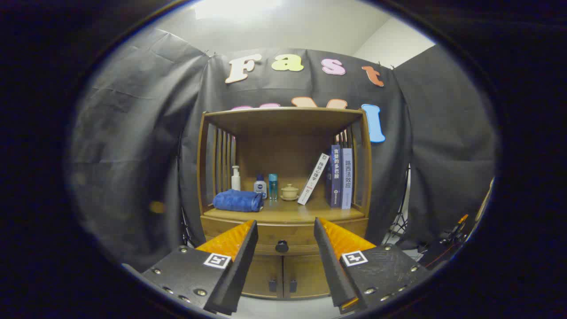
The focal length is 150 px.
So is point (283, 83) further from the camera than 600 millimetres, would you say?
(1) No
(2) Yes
(2) Yes

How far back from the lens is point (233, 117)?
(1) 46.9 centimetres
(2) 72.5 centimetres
(1) 46.9 centimetres

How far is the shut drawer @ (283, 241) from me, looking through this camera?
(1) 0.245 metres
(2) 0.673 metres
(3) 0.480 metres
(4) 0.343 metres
(4) 0.343 metres

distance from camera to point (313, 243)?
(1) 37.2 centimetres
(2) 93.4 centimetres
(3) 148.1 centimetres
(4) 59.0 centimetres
(1) 37.2 centimetres

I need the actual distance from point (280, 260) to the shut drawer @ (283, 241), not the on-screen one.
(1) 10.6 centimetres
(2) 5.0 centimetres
(1) 10.6 centimetres

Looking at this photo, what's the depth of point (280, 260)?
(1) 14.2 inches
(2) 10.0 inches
(1) 14.2 inches

